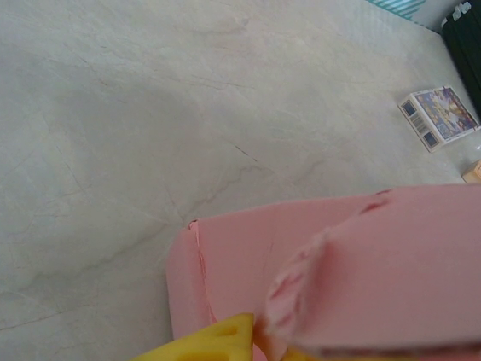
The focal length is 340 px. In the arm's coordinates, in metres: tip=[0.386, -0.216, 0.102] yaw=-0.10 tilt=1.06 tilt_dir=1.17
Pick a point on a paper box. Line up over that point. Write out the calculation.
Paper box: pixel (403, 264)
Where the gripper would land: (264, 332)
Gap right in the image ≈ 0.005 m
Gap up in the image ≈ 0.006 m
Image right, in the arm's axes = (cos(yaw), sin(yaw)) = (cos(-0.10), sin(-0.10)) = (0.995, -0.100)
Image up, in the arm's axes = (-sin(yaw), cos(yaw)) = (0.100, 0.995)
Move = gap right × image right + gap up × image up = 0.005 × (0.995, -0.100) + 0.006 × (0.100, 0.995) = (0.006, 0.005) m
Target = tip + move = (0.386, -0.216) + (0.006, 0.005) = (0.392, -0.211) m
Length of the move = √(0.006² + 0.005²) = 0.008 m
Already lined up (within 0.02 m)? 0.008 < 0.02, so yes
